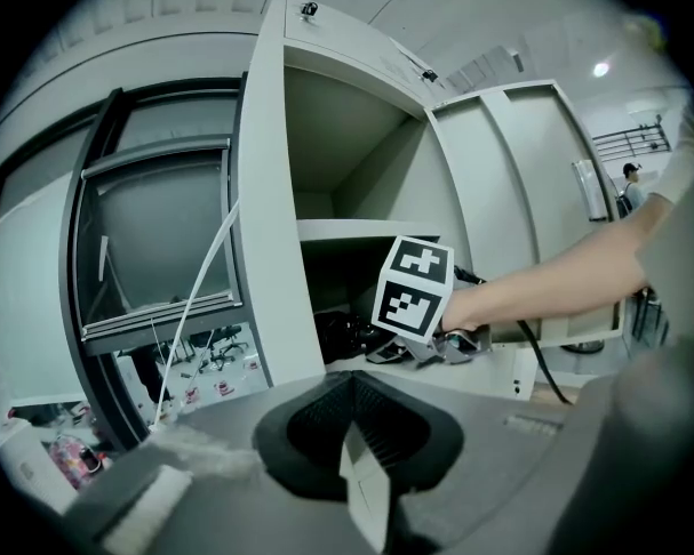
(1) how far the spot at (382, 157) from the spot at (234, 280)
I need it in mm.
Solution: 674
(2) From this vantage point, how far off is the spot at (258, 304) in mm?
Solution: 81
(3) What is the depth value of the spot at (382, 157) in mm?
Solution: 346
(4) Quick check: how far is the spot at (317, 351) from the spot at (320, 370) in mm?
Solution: 18
